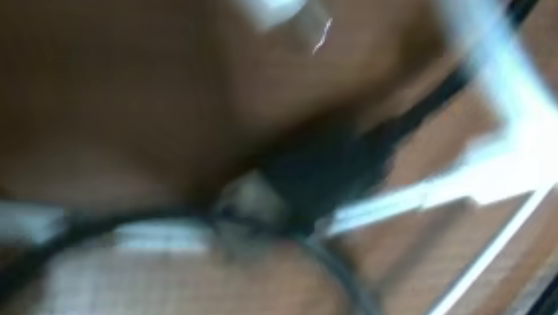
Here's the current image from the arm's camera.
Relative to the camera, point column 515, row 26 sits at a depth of 14.3 centimeters.
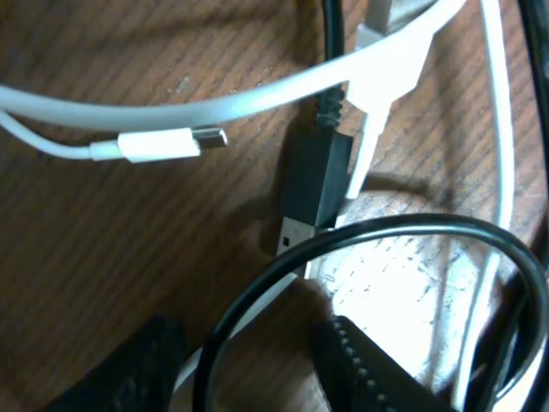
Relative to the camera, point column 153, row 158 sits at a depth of 8.6 centimeters.
